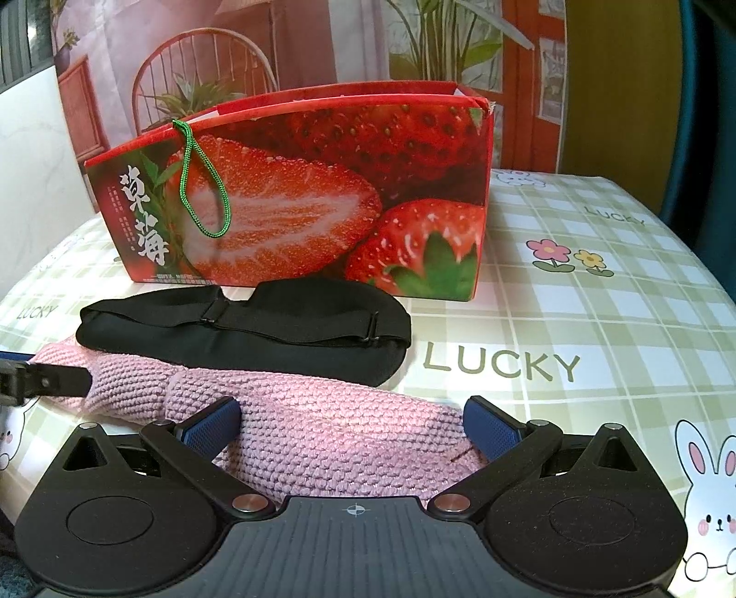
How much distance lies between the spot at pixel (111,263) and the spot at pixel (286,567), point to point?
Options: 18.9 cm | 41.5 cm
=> 41.5 cm
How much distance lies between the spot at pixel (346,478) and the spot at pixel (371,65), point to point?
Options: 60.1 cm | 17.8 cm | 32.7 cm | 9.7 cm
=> 60.1 cm
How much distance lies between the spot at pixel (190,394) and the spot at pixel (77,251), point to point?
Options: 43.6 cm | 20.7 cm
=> 43.6 cm
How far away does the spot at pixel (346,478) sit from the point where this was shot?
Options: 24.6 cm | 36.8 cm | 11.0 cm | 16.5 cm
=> 11.0 cm
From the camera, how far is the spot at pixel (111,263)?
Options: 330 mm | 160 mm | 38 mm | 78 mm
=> 330 mm
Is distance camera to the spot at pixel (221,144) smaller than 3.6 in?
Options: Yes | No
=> No
